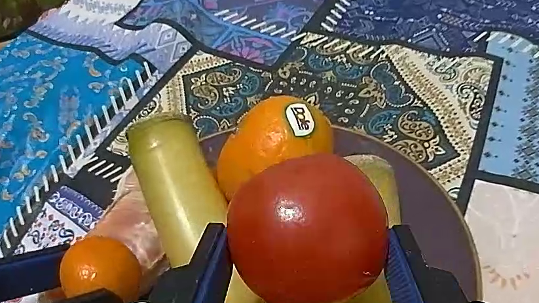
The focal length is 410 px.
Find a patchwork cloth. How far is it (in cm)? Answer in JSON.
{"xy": [488, 42], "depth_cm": 28.1}
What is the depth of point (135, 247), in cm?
17.7
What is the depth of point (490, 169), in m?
0.218
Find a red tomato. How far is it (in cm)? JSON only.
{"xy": [307, 222], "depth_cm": 10.4}
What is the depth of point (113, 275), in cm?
13.2
